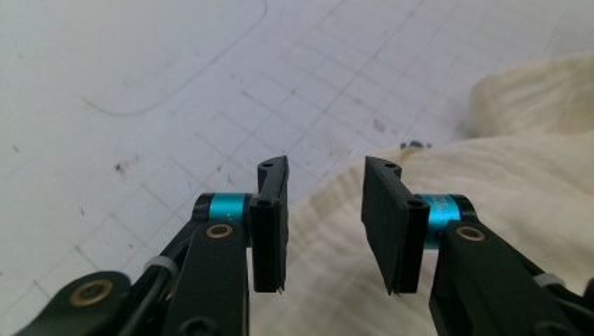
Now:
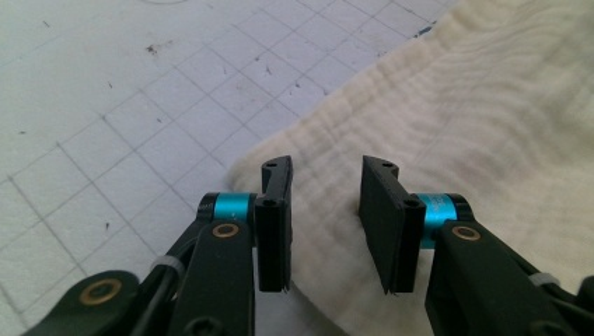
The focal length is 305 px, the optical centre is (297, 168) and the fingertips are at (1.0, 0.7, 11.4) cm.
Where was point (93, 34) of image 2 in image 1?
[62, 155]
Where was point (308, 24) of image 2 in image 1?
[265, 125]
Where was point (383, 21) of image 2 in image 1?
[334, 115]
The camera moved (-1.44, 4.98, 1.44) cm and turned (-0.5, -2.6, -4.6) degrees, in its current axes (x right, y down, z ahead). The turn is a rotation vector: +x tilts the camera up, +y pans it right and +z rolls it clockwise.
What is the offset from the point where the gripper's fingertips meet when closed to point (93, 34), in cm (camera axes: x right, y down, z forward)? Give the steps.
Same point in image 1: (62, 155)
Lens distortion: small
Corrected for the turn = (62, 155) rotated by (0.5, 2.6, 4.6) degrees = (85, 135)
Shift in y = 135 - 34 = 101 px
Pixels from centre = 135 - 168 = -33 px
Depth = (focal length * move down - pixels from centre * move ahead) / shift = (305 * 4.98 - (-33) * 1.44) / 101 = (1518.9 - (-47.52)) / 101 = 1566.42 / 101 = 15.5 cm
Right of the camera ≈ -10.5 cm
Down from the camera ≈ -6.9 cm
From the fingertips = (right, down, depth) - fingertips = (-10.5, -6.9, 15.5) - (1.0, 0.7, 11.4) = (-11.5, -7.6, 4.1) cm
Between the fingers? no
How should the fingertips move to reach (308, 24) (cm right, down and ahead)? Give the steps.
Same point in image 1: (265, 125)
Lens distortion: small
Corrected for the turn = (265, 125) rotated by (0.5, 2.6, 4.6) degrees = (283, 121)
Shift in y = 121 - 24 = 97 px
Pixels from centre = 121 - 168 = -47 px
Depth = (focal length * move down - pixels from centre * move ahead) / shift = (305 * 4.98 - (-47) * 1.44) / 97 = (1518.9 - (-67.68)) / 97 = 1586.58 / 97 = 16.4 cm
Right of the camera = (x - centre x) * depth / focal length = (308 - 297) * 16.4 / 305 = 0.6 cm
Down from the camera = (y - centre y) * depth / focal length = (24 - 168) * 16.4 / 305 = -7.7 cm
From the fingertips = (right, down, depth) - fingertips = (0.6, -7.7, 16.4) - (1.0, 0.7, 11.4) = (-0.4, -8.4, 5.0) cm
Between the fingers? no
